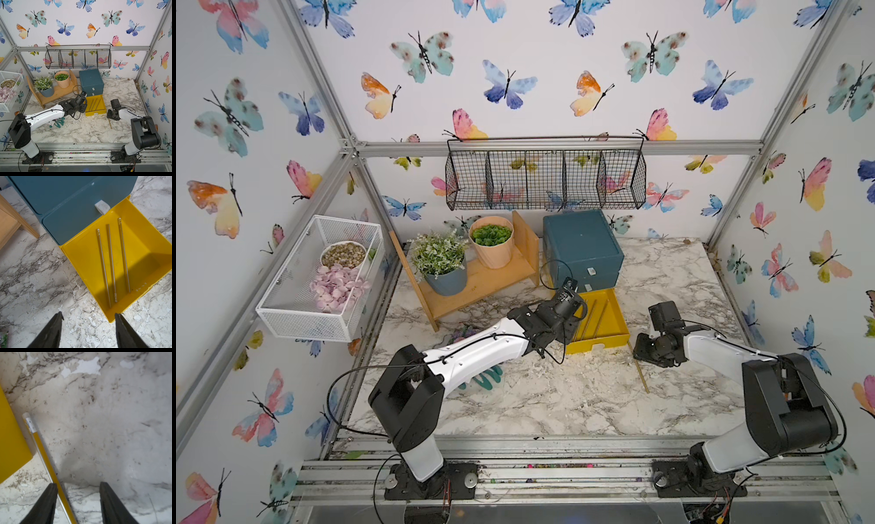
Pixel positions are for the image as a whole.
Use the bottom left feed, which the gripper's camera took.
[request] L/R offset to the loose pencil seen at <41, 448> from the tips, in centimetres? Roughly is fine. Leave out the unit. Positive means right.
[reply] -3
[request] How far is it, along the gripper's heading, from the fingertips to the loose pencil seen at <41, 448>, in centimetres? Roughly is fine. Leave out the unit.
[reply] 2
